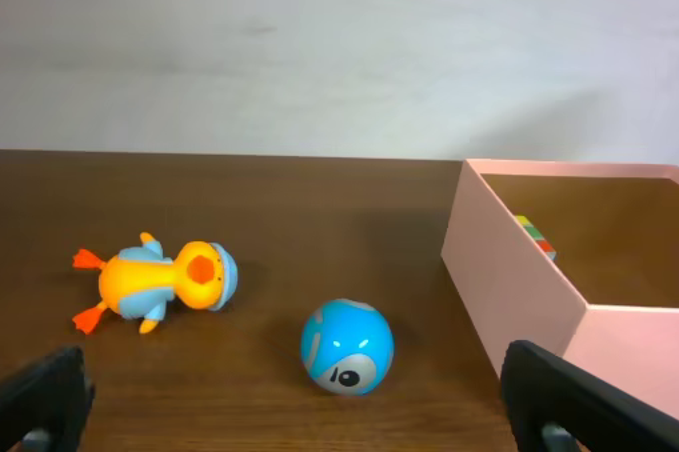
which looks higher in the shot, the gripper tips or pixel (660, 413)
The gripper tips
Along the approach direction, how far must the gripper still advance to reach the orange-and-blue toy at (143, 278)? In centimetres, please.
18.8 centimetres
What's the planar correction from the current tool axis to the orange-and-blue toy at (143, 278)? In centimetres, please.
Left 11.3 centimetres, down 10.7 centimetres
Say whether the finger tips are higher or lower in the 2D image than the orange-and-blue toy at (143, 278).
Lower
